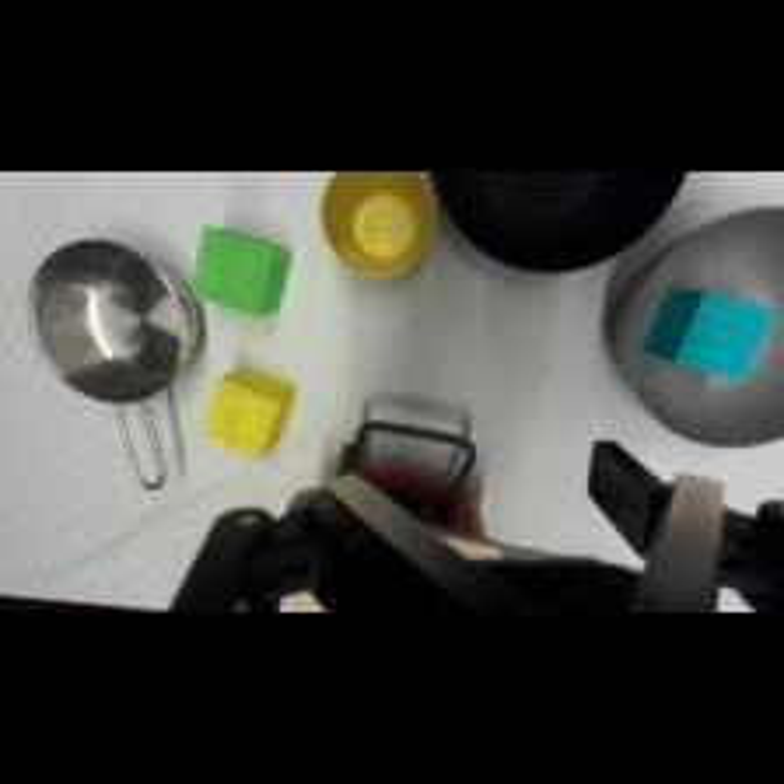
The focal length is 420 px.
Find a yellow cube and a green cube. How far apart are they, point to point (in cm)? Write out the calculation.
Yellow cube: at (250, 411), depth ≈ 36.4 cm
Green cube: at (243, 271), depth ≈ 33.6 cm
Offset in the image plane ≈ 11.2 cm
Depth offset = 36.4 - 33.6 = 2.8 cm
Total distance = √(offset in the image plane² + depth offset²) = √(11.2² + 2.8²) = 11.5 cm
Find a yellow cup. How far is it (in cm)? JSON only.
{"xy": [379, 222], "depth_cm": 36.5}
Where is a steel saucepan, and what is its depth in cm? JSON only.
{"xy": [110, 327], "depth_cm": 40.1}
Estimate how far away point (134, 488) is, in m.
0.446
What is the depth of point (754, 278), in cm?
36.1
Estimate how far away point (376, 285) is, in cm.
38.3
